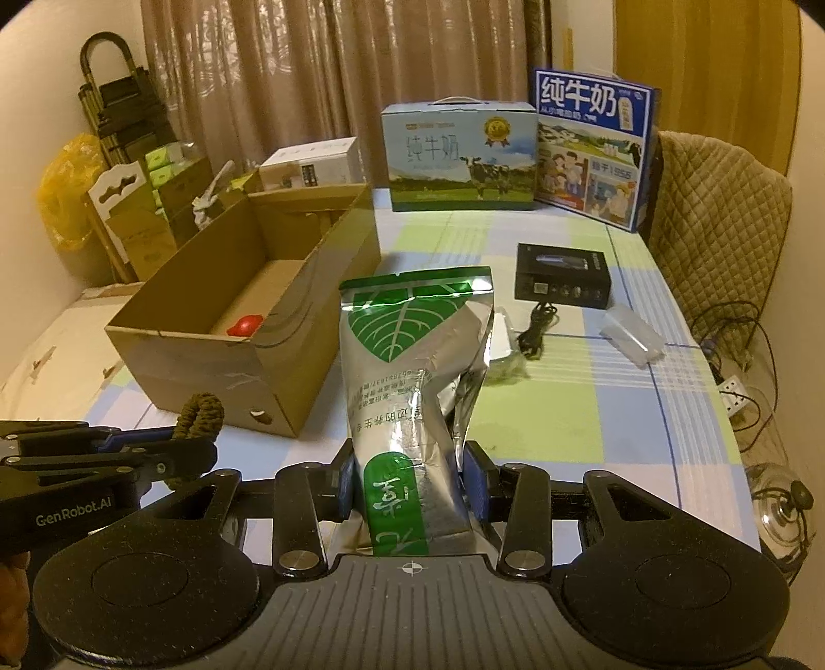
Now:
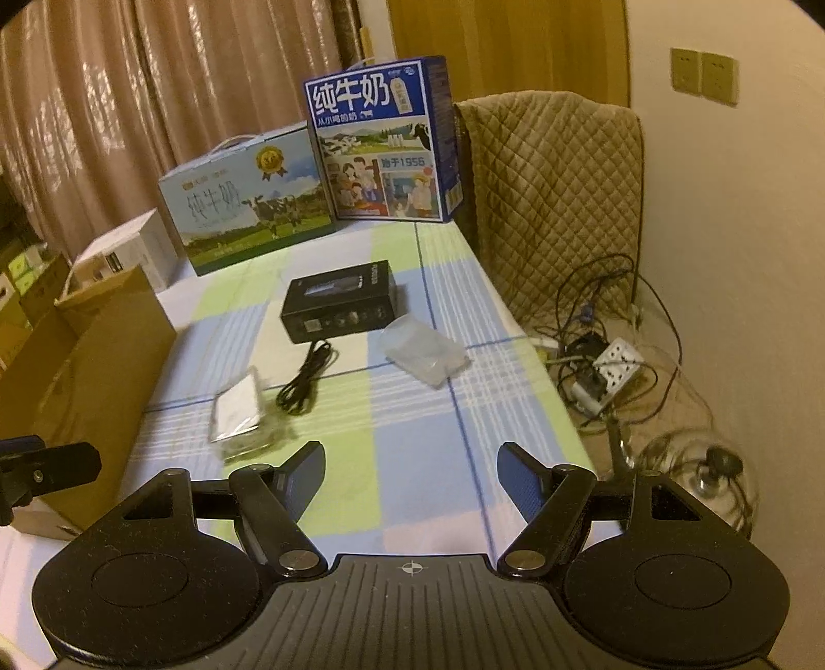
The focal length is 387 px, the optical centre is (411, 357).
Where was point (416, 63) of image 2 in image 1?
[646, 91]
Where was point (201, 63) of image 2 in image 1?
[387, 12]
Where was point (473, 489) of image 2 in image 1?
[667, 449]
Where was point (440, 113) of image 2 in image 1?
[651, 139]
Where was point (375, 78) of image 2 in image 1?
[606, 90]
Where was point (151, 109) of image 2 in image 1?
[327, 42]
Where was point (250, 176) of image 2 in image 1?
[475, 137]
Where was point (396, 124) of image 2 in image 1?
[615, 136]
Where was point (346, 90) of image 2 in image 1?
[576, 91]
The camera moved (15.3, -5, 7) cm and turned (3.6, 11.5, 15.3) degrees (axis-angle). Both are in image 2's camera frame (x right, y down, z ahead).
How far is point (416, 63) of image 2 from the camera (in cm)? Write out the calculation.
In image 1: (646, 91)
Lens distortion: too large to triangulate
Estimated depth ≈ 43.1 cm
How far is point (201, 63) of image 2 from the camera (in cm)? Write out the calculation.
In image 1: (387, 12)
Lens distortion: too large to triangulate
Estimated depth ≈ 97.3 cm
